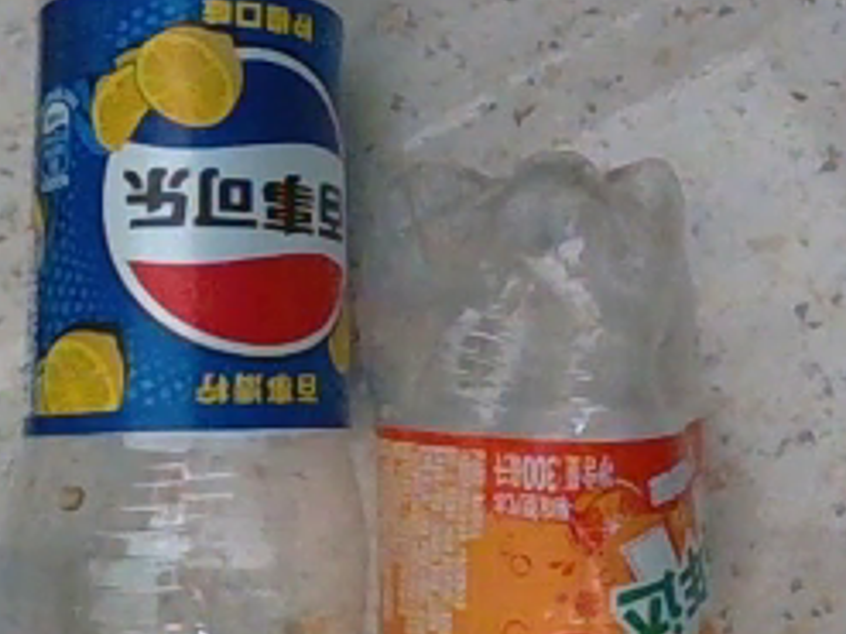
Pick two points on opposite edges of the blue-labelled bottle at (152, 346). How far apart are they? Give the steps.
True span: about 5.2 cm
Edges: (35, 346), (347, 346)
Apparent span = 347 - 35 = 312 px
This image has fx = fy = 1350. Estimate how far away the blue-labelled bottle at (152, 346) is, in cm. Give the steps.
Depth = focal length * true span / apparent span = 1350 * 5.2 / 312 = 22.5 cm
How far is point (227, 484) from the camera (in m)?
0.22
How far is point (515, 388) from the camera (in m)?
0.21
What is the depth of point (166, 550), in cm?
21.6
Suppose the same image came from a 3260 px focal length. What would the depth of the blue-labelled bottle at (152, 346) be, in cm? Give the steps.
Depth = focal length * true span / apparent span = 3260 * 5.2 / 312 = 54.3 cm
